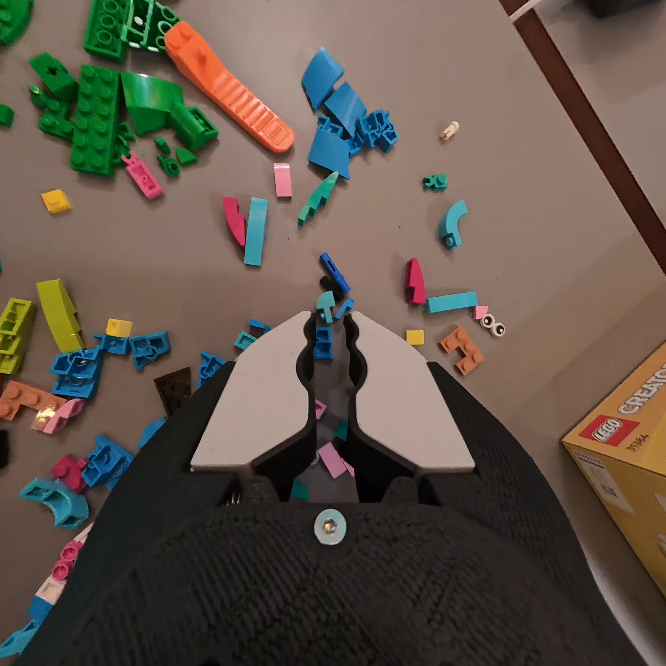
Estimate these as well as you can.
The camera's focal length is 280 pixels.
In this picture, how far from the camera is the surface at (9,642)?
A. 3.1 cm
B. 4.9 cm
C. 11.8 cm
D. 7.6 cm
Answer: C
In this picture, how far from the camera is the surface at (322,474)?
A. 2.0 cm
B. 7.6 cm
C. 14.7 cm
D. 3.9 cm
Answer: C
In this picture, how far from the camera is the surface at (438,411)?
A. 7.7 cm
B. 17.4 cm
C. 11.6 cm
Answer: A
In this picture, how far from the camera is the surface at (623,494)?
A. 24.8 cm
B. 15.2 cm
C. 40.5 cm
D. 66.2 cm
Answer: B
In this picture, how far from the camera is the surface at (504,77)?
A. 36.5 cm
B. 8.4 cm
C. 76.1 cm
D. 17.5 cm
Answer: D
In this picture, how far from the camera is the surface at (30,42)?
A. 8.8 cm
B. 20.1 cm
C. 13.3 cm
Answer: C
